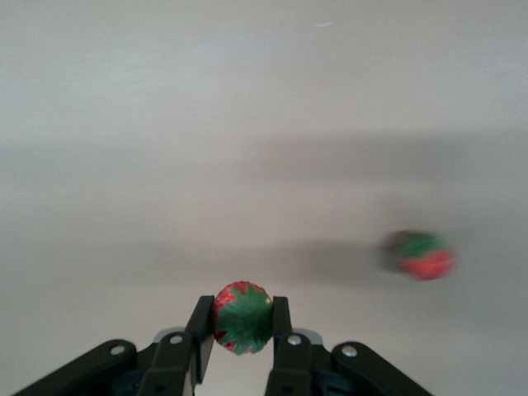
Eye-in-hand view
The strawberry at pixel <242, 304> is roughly 2.5 centimetres across.
